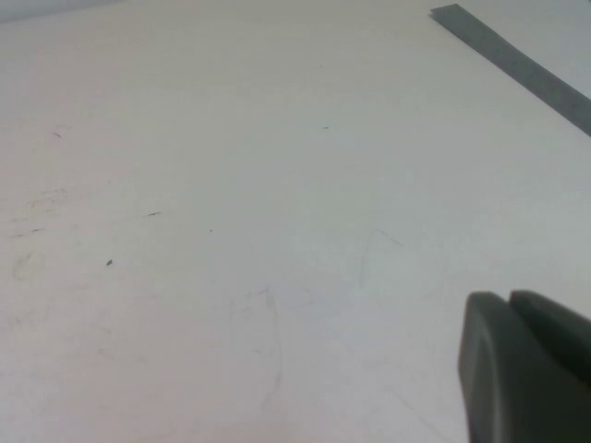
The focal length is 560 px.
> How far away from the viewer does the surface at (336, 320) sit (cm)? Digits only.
30.8
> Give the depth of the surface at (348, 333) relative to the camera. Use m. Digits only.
0.301
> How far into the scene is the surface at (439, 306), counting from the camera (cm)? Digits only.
30.7
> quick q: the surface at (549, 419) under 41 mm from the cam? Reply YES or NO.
NO
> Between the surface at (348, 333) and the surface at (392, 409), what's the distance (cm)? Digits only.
4.9
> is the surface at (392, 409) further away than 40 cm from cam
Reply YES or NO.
NO
